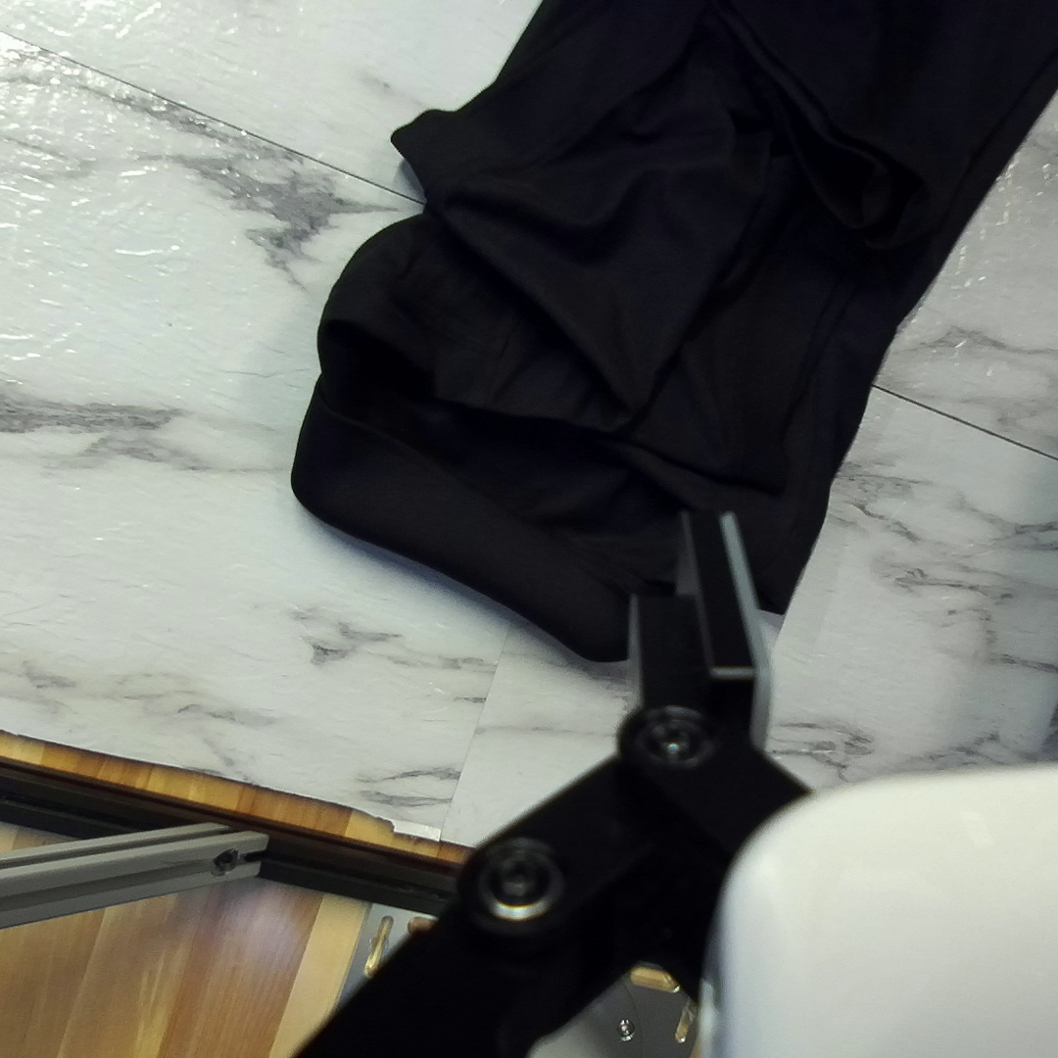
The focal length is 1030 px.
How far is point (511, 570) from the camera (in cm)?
45.7
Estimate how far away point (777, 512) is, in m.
0.49
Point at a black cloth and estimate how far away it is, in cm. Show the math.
Location: (706, 177)
Edges: (434, 110), (884, 350)
Apparent size = √((884 - 434)² + (350 - 110)²) = 510 px
True size ≈ 23.5 cm
Depth = focal length · true size / apparent size = 1030 · 23.5 / 510 = 47.5 cm
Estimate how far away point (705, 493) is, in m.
0.47
